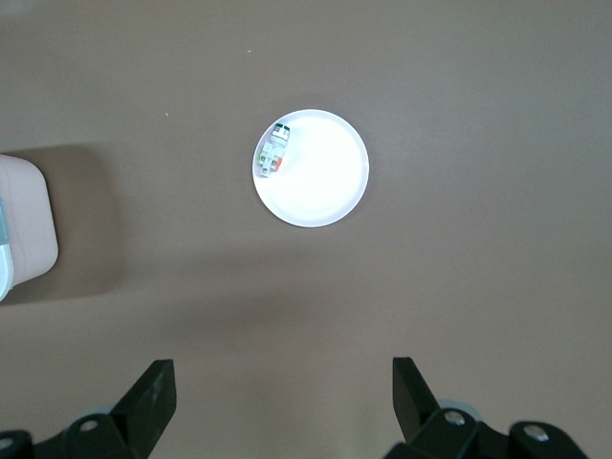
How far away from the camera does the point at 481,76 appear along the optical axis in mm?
577

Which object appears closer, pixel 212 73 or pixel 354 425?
pixel 212 73

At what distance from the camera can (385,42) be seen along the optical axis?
1.888ft

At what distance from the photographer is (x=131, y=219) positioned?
0.619 meters

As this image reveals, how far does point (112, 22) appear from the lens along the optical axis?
1.915 feet

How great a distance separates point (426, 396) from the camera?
0.384ft

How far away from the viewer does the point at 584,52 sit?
568mm

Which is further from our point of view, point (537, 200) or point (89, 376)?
point (89, 376)

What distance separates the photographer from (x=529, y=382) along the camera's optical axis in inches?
24.84

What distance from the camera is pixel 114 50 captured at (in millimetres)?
588

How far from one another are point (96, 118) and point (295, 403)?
23.17 inches

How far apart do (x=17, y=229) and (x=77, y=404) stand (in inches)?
13.63

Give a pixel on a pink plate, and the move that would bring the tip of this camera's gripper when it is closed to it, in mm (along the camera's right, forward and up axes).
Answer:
[330, 186], offset (47, 438, 131)

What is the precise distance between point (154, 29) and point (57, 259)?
41.7cm

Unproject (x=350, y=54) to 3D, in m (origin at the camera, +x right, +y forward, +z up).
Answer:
(0.066, 0.579, 0.277)

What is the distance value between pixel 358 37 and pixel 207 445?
0.741 m

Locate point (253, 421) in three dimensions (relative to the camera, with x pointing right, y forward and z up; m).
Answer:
(-0.097, 0.654, -0.338)
